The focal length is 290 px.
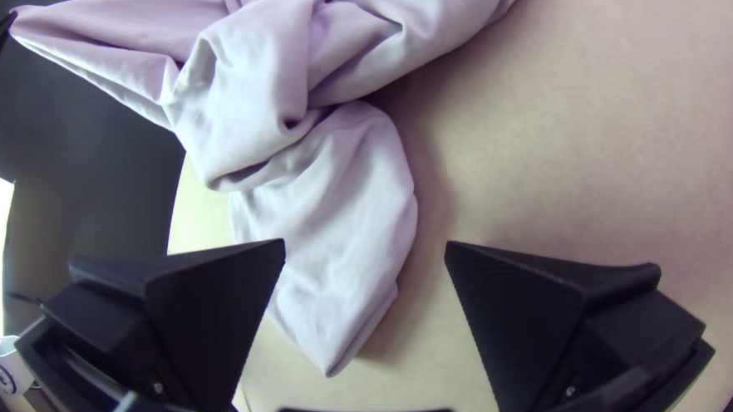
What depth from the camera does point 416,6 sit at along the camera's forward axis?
10.8cm

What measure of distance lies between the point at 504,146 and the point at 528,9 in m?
0.077

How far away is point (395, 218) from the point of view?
0.132m

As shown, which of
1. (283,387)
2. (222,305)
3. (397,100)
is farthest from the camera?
(283,387)

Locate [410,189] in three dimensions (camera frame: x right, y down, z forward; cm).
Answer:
(2.0, -0.7, 13.3)

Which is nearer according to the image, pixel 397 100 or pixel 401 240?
pixel 401 240

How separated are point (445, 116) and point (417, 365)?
5.07 inches

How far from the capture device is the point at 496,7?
0.107 m

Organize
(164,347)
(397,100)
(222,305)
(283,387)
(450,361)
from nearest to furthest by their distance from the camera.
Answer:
(164,347) < (222,305) < (450,361) < (397,100) < (283,387)

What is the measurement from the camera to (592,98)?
0.087 m

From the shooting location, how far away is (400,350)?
13.9 cm

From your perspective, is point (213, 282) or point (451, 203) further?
point (451, 203)

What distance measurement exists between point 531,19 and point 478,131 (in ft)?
0.223

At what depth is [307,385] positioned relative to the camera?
183 mm

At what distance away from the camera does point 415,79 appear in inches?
5.75

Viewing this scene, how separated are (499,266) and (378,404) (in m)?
0.129

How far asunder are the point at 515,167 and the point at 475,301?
0.196ft

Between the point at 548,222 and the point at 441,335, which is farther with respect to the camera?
the point at 441,335

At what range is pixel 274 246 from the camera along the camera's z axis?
101mm

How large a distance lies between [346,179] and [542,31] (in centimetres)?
12.6

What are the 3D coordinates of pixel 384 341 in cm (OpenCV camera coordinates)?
(1.0, 7.6, 14.6)

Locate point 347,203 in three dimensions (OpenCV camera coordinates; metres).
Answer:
(-0.009, -0.001, 0.145)

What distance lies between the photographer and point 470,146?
12.5 centimetres
